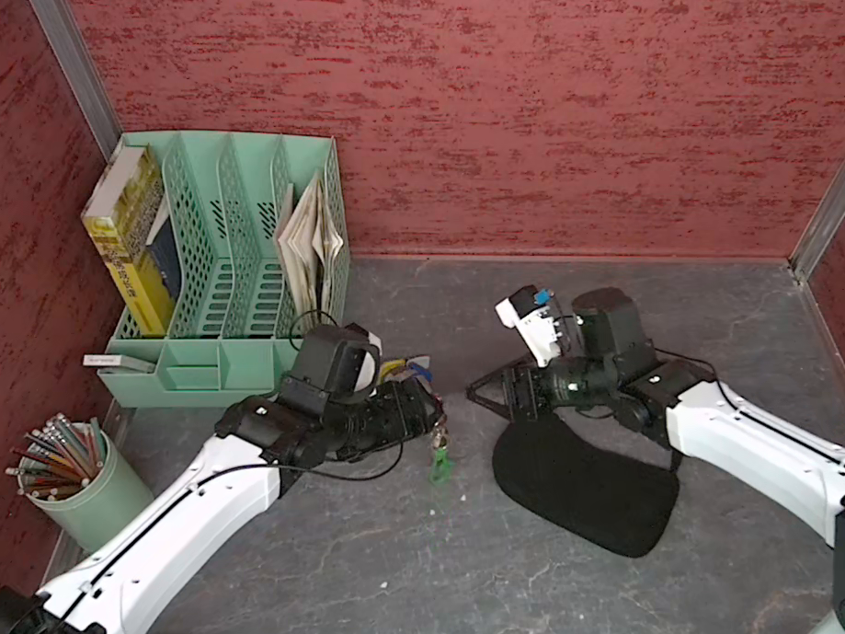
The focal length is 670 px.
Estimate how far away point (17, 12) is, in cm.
85.5
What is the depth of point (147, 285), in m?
1.006
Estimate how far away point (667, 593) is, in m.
0.859
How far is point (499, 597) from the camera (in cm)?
85.4
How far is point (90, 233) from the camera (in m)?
0.919
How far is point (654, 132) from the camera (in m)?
1.062
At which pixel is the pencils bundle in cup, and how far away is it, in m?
(55, 457), 0.825 m
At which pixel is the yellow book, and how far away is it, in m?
(121, 211), 0.929 m
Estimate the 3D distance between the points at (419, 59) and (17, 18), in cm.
52.1
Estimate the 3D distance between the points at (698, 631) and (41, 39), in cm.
116.0
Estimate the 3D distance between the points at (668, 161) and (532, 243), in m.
0.280
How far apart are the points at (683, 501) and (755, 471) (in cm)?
41.1
